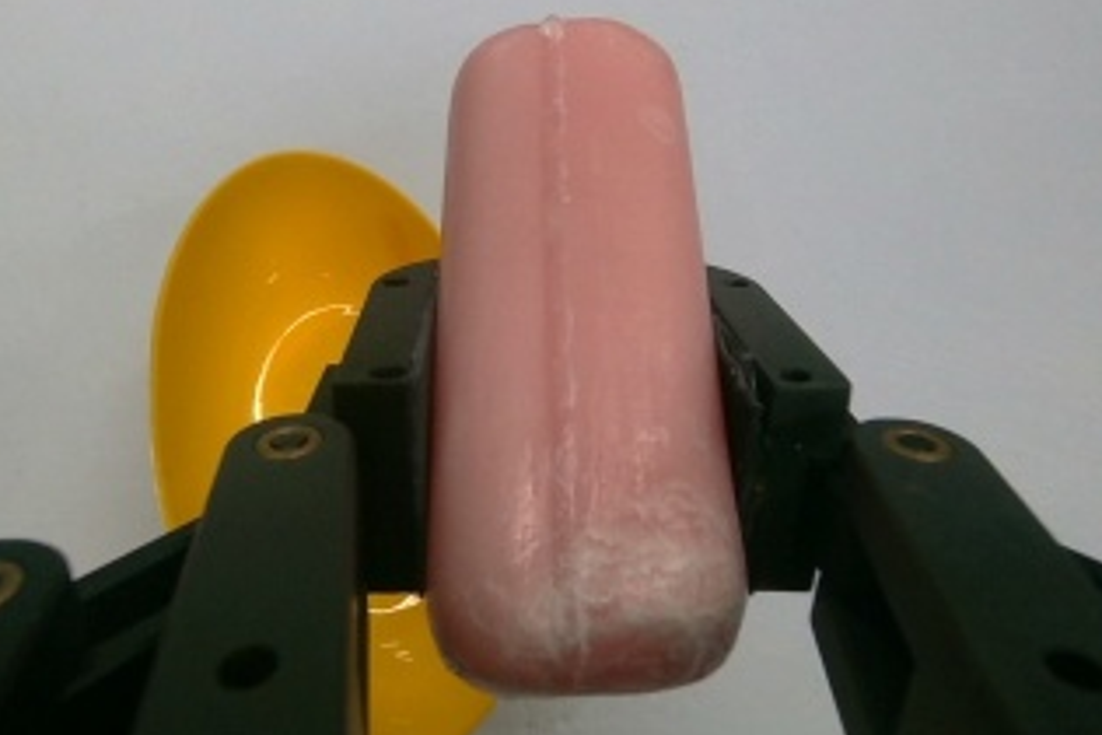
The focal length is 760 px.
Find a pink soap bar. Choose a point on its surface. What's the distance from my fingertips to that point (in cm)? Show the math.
Where the fingertips would meet: pixel (544, 310), depth ≈ 10.8 cm
Pink soap bar: pixel (585, 540), depth ≈ 7.4 cm
Forward = object depth - fingertip depth = 7.4 - 10.8 = -3.4 cm
Right of the fingertips ≈ 0.3 cm
Down from the fingertips ≈ 2.4 cm
Distance = √(forward² + right² + down²) = √((-3.4)² + 0.3² + 2.4²) = 4.2 cm
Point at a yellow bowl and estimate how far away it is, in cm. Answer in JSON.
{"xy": [302, 229], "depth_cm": 17.9}
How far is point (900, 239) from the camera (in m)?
0.245
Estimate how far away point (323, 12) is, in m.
0.256
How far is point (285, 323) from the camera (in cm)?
18.3
